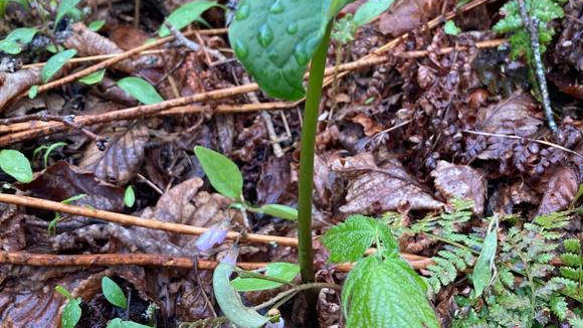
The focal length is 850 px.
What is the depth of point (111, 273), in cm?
36.5
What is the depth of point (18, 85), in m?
0.426
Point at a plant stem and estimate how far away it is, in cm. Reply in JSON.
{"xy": [311, 156], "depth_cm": 28.9}
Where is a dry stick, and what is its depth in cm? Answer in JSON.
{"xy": [534, 29], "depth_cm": 40.9}
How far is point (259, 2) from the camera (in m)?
0.250
